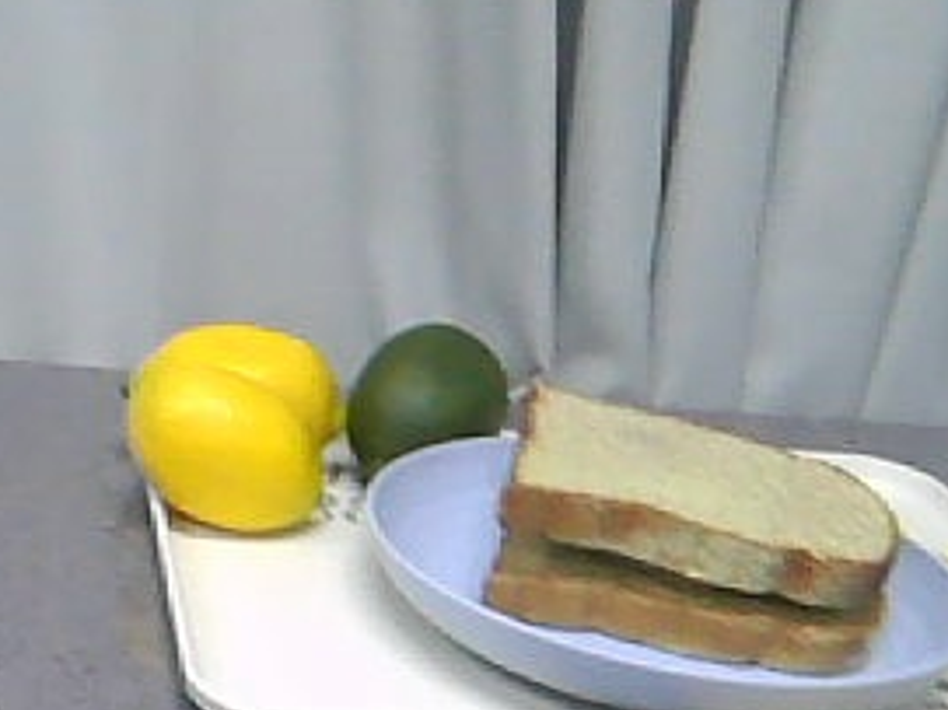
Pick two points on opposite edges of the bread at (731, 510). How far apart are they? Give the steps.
Real span ≈ 13.5 cm
Opposite edges: (520, 453), (894, 555)
Span in the image = sqrt((894 - 520)^2 + (555 - 453)^2) = 388 px
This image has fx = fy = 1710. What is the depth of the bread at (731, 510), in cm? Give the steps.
Depth = focal length * real span / span in the image = 1710 * 13.5 / 388 = 59.5 cm
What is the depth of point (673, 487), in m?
0.614
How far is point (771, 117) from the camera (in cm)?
84.1
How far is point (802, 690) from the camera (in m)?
0.556
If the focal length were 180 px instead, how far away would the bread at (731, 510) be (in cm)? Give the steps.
Depth = focal length * real span / span in the image = 180 * 13.5 / 388 = 6.3 cm
